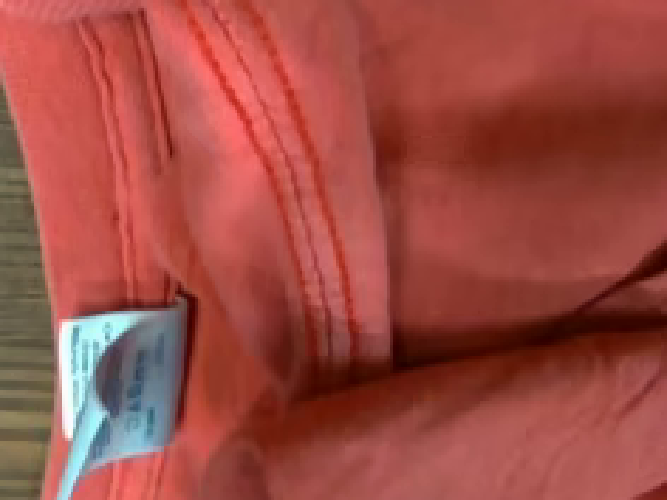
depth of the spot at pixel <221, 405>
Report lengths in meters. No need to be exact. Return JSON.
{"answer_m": 0.18}

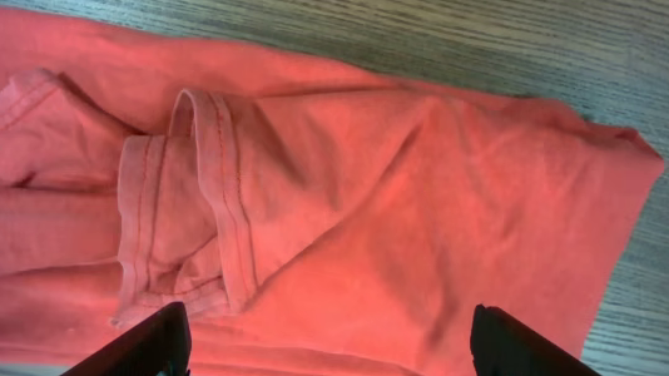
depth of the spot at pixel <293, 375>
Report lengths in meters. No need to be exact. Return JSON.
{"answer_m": 0.23}

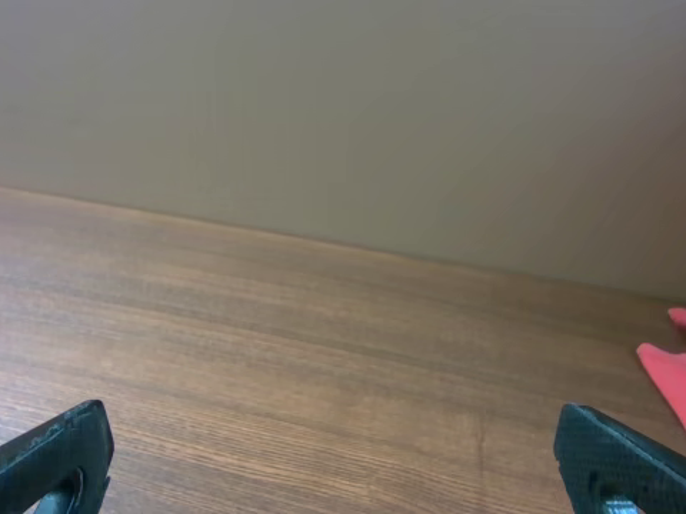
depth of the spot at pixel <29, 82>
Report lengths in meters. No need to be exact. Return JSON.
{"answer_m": 0.61}

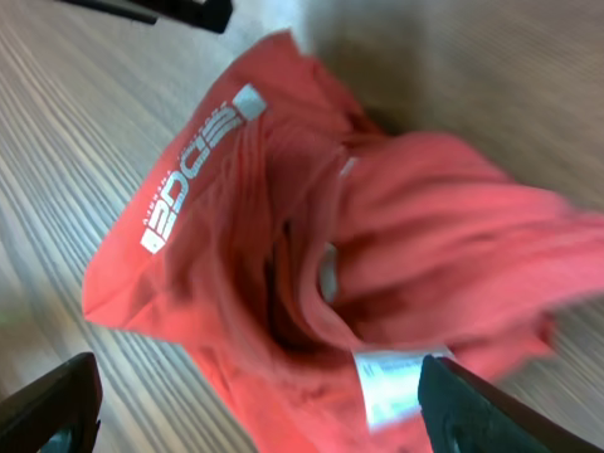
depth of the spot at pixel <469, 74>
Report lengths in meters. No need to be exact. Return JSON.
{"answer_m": 0.21}

